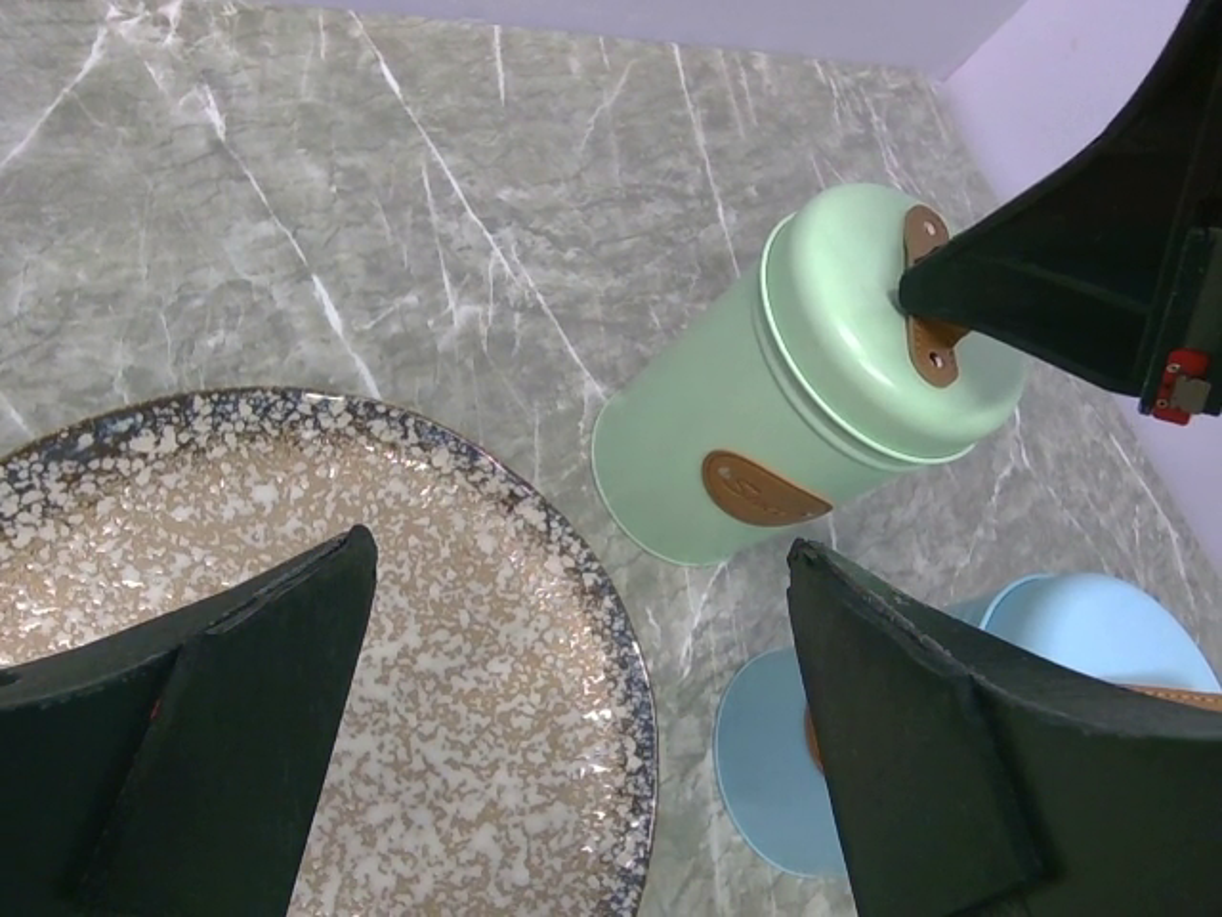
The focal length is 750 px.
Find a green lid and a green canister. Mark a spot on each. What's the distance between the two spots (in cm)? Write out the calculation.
Green lid: pixel (833, 262), depth ≈ 24.9 cm
Green canister: pixel (804, 392), depth ≈ 25.6 cm
Gap across the image ≈ 4.4 cm
Depth gap = 25.6 - 24.9 = 0.7 cm
Total distance = sqrt(gap across the image^2 + depth gap^2) = sqrt(4.4^2 + 0.7^2) = 4.5 cm
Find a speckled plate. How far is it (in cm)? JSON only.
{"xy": [493, 772], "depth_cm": 29.0}
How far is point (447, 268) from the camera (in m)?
0.380
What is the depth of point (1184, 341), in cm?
17.4
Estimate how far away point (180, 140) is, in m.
0.338
